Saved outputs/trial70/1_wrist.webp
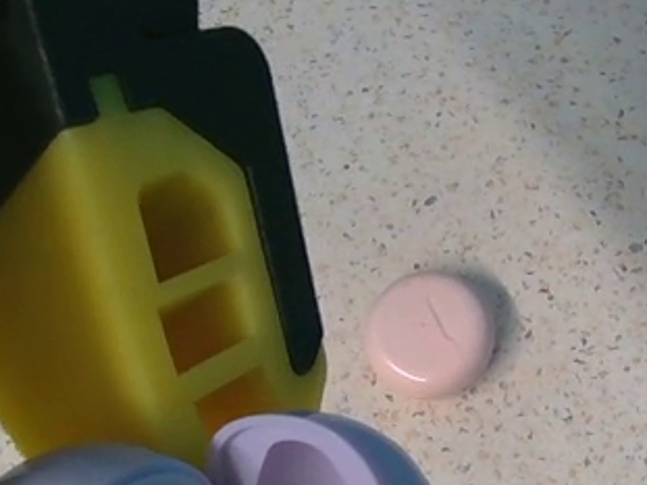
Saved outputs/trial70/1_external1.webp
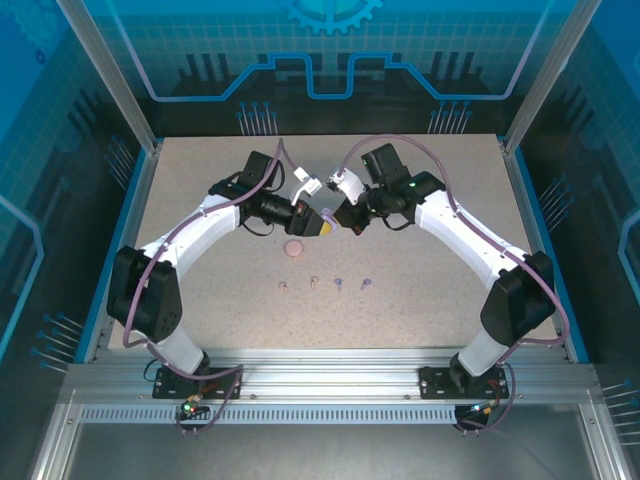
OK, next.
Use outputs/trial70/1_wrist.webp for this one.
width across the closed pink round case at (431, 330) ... 48 mm
